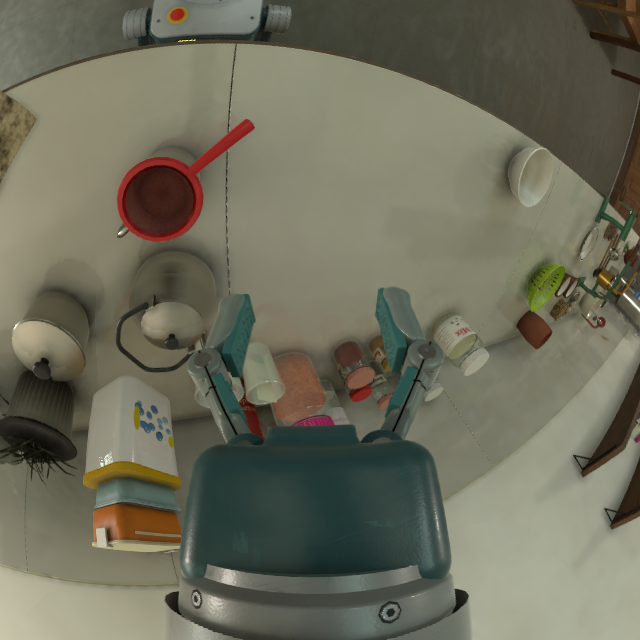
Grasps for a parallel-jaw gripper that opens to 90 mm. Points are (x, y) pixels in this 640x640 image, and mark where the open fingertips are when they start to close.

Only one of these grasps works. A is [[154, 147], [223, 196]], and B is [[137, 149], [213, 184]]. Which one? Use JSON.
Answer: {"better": "B", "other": "slips"}

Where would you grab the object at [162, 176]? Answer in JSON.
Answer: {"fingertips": [[140, 150], [210, 197]]}

